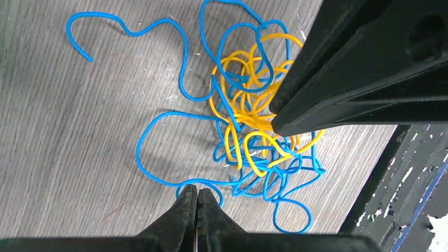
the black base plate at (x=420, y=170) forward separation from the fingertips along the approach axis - 69mm
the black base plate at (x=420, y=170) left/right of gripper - right
